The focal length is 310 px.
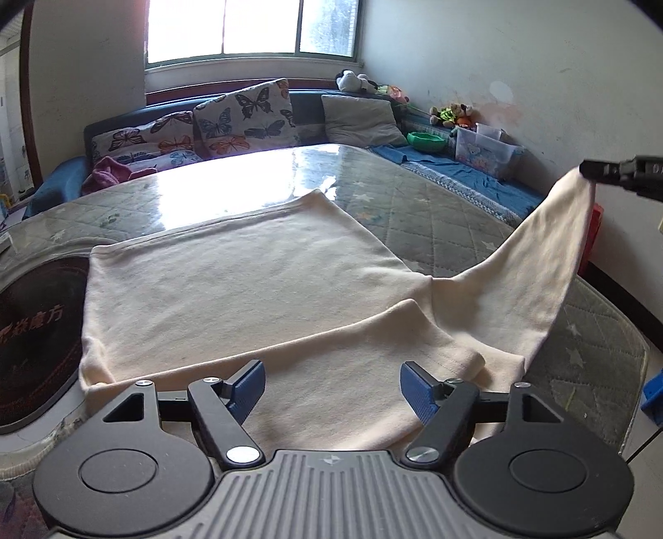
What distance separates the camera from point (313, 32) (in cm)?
214.6

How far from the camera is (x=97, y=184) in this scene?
1.023 metres

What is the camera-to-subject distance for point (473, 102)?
5.810ft

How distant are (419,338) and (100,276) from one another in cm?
29.0

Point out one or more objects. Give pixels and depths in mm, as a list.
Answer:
- table (435, 224): 367 mm

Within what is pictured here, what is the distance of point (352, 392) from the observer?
0.176 metres

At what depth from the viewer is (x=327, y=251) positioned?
0.288m

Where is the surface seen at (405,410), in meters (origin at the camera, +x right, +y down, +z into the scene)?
(0.041, 0.068, 0.165)

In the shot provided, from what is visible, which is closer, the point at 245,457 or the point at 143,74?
the point at 245,457

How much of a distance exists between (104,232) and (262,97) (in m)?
1.669

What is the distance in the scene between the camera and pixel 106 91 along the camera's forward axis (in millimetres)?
1127

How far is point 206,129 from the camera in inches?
58.17

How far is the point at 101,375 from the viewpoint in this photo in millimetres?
151

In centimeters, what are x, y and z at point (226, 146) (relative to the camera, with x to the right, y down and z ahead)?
(-61.4, -84.0, 155.1)

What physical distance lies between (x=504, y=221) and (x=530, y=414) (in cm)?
142.2

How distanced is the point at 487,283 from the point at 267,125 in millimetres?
1805

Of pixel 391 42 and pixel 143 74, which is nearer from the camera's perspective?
pixel 143 74

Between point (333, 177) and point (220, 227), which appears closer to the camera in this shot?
point (220, 227)
